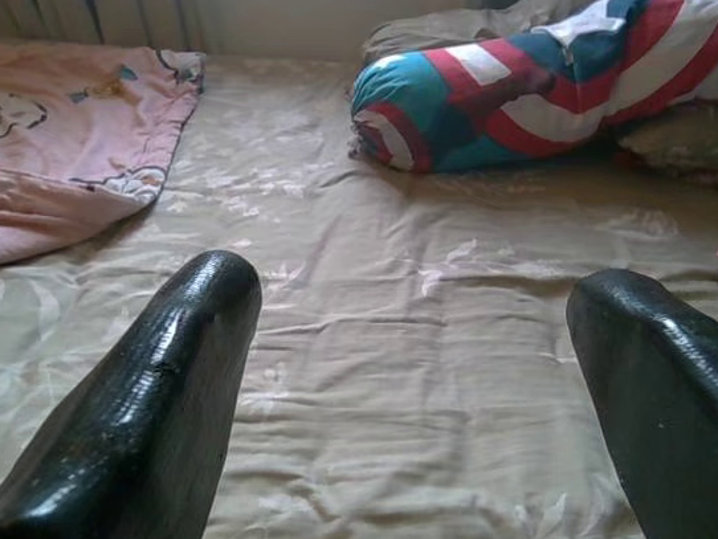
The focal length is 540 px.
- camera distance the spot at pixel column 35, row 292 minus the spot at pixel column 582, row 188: -26 cm.
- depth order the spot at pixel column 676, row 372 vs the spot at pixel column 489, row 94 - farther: The spot at pixel column 489, row 94.
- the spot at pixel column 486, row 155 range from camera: 86 cm.
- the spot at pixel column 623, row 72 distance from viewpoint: 80 cm.
